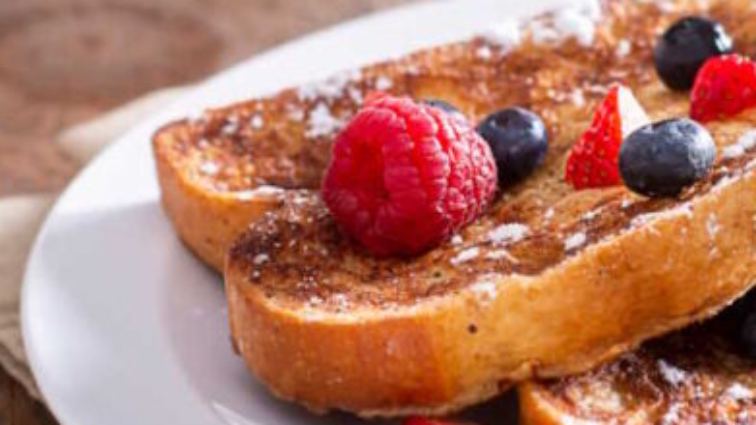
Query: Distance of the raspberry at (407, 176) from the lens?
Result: roughly 52.0 centimetres
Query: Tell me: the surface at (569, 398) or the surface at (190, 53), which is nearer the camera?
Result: the surface at (569, 398)
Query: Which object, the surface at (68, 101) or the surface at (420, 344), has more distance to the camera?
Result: the surface at (68, 101)
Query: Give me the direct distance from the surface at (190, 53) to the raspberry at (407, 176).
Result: roughly 17.3 centimetres
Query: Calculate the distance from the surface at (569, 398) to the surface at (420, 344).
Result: roughly 2.3 centimetres
